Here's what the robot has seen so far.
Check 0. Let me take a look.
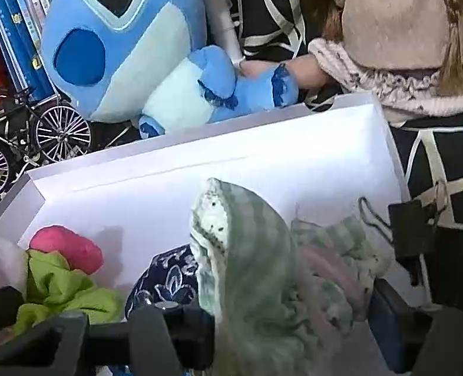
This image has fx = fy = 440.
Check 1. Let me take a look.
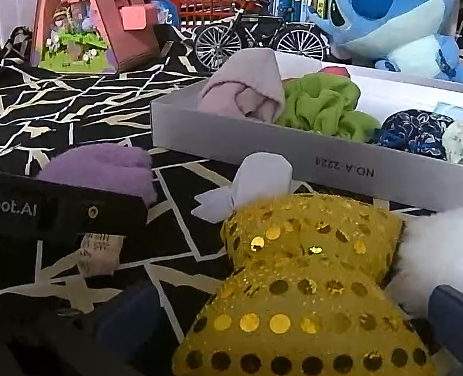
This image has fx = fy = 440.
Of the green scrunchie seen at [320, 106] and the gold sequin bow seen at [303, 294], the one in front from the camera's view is the gold sequin bow.
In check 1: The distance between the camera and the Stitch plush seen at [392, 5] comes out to 0.399 metres.
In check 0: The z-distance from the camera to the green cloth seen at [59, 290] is 0.206 metres.
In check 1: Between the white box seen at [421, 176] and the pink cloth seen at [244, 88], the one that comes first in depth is the white box.
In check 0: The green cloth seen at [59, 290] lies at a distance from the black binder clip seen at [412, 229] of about 0.168 metres.
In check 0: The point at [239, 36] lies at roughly 0.387 metres from the camera.
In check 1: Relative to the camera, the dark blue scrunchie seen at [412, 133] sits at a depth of 0.273 metres.
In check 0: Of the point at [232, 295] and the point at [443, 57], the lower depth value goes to the point at [232, 295].
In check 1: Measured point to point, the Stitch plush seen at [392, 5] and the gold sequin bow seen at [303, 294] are 0.380 metres apart.
